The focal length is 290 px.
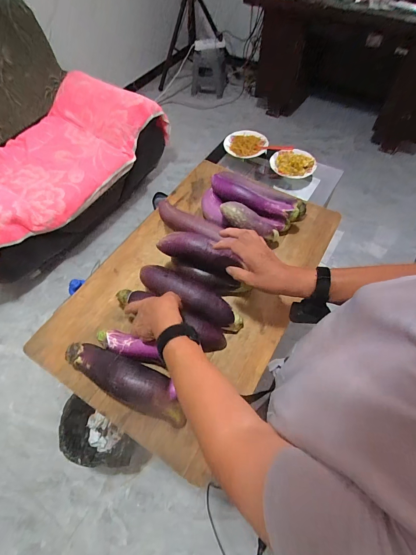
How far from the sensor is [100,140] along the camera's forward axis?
1469mm

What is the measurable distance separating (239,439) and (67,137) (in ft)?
5.738

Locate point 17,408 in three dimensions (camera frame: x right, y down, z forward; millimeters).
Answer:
(-830, 570, 1250)

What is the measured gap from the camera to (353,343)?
283 mm

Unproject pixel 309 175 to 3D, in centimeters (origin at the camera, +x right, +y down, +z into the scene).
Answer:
(44.6, -45.1, 126.6)

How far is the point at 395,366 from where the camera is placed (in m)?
0.215

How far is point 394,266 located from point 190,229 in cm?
37.3

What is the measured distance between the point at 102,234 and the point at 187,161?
75.2 cm

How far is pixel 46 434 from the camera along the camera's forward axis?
47.93 inches

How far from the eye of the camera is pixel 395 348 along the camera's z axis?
230mm

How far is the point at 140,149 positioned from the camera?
5.446 ft

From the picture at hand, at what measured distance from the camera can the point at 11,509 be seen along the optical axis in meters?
1.051

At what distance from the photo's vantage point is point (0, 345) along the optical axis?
1.399m

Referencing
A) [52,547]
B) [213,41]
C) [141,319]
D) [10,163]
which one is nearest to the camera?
[141,319]

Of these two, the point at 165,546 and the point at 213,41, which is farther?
the point at 213,41

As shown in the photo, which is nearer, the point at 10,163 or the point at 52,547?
the point at 52,547

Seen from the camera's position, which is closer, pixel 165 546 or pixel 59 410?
pixel 165 546

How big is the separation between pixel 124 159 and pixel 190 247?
1.172m

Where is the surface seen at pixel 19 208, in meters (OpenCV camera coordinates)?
(-0.784, -0.285, 1.192)

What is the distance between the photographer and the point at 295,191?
1.290 metres

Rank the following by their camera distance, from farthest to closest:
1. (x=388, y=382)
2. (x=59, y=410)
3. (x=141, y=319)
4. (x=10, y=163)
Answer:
(x=10, y=163), (x=59, y=410), (x=141, y=319), (x=388, y=382)

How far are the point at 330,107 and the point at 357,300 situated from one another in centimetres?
239.6

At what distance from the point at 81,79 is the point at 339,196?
60.75 inches
